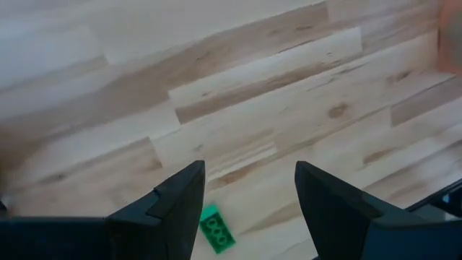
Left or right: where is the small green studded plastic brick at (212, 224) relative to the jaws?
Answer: left
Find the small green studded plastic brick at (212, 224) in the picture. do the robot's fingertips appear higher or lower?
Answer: higher
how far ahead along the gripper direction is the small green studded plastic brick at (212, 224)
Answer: 16.7 centimetres
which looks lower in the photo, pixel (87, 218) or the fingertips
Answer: pixel (87, 218)
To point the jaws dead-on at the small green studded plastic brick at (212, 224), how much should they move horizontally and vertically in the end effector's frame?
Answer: 3.9 centimetres left and 17.8 centimetres down
